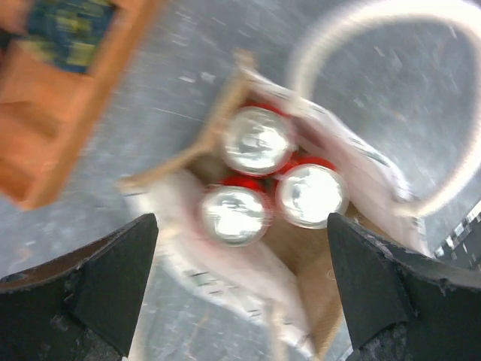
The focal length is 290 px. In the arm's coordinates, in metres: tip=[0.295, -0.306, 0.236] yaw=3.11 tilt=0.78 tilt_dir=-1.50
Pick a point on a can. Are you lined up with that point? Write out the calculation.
Can: at (258, 138)
Going straight down, the gripper lands at: (253, 189)
Error right in the picture ≈ 0.005 m
Error up in the picture ≈ 0.043 m
Picture right, in the arm's axes = (cos(yaw), sin(yaw)) = (cos(3.11), sin(3.11)) = (-1.000, 0.032)
Picture up, in the arm's axes = (-sin(yaw), cos(yaw)) = (-0.032, -1.000)
Move = error right × picture right + error up × picture up = 0.005 × (-1.000, 0.032) + 0.043 × (-0.032, -1.000) = (-0.006, -0.043) m
Target = tip + move = (0.295, -0.306) + (-0.006, -0.043) = (0.289, -0.349) m
Length of the move = √((-0.006)² + (-0.043)²) = 0.043 m
Lined up (within 0.02 m)? 0.043 ≥ 0.02, so no
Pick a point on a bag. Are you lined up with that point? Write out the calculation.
Bag: at (276, 281)
Going straight down, the gripper lands at: (253, 189)
Error right in the picture ≈ 0.021 m
Error up in the picture ≈ -0.097 m
Picture right, in the arm's axes = (cos(yaw), sin(yaw)) = (cos(3.11), sin(3.11)) = (-1.000, 0.032)
Picture up, in the arm's axes = (-sin(yaw), cos(yaw)) = (-0.032, -1.000)
Move = error right × picture right + error up × picture up = 0.021 × (-1.000, 0.032) + (-0.097) × (-0.032, -1.000) = (-0.018, 0.098) m
Target = tip + move = (0.295, -0.306) + (-0.018, 0.098) = (0.277, -0.208) m
Length of the move = √((-0.018)² + 0.098²) = 0.100 m
Lined up (within 0.02 m)? 0.100 ≥ 0.02, so no
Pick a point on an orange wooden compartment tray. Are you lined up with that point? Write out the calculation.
Orange wooden compartment tray: at (50, 105)
Going straight down, the gripper lands at: (253, 189)
Error right in the picture ≈ -0.262 m
Error up in the picture ≈ 0.091 m
Picture right, in the arm's axes = (cos(yaw), sin(yaw)) = (cos(3.11), sin(3.11)) = (-1.000, 0.032)
Picture up, in the arm's axes = (-sin(yaw), cos(yaw)) = (-0.032, -1.000)
Move = error right × picture right + error up × picture up = -0.262 × (-1.000, 0.032) + 0.091 × (-0.032, -1.000) = (0.259, -0.099) m
Target = tip + move = (0.295, -0.306) + (0.259, -0.099) = (0.554, -0.405) m
Length of the move = √(0.259² + (-0.099)²) = 0.277 m
Lined up (within 0.02 m)? 0.277 ≥ 0.02, so no
